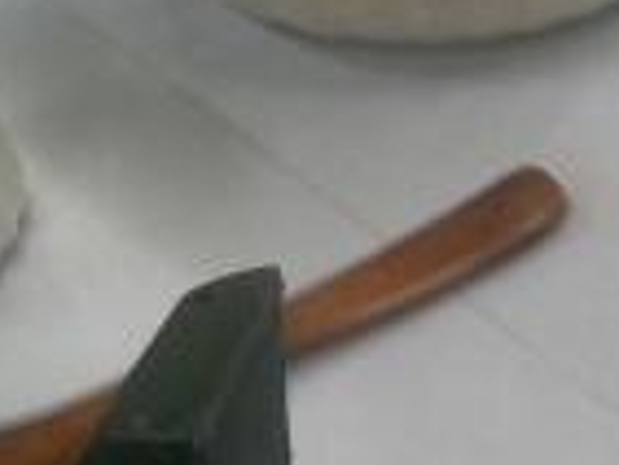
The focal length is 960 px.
I'd like the distance from the camera to the handle near 436,261. Measure in inches. Leave out the unit.
7.4
Please compare pixel 204,256 and pixel 432,454 and say which is nearer to the camera.
pixel 432,454
What's the distance to pixel 81,361 from the camera position? Measure in inches. Leave out the unit.
7.5
How far from the camera would you say pixel 116,195 is? Measure in inches. Leave out the unit.
8.6
How far away from the viewer does pixel 10,173 sit? Measure in inches. Leave out the unit.
8.3
How far from pixel 81,361 is pixel 199,269? Measure in inches. Leave out the unit.
1.2
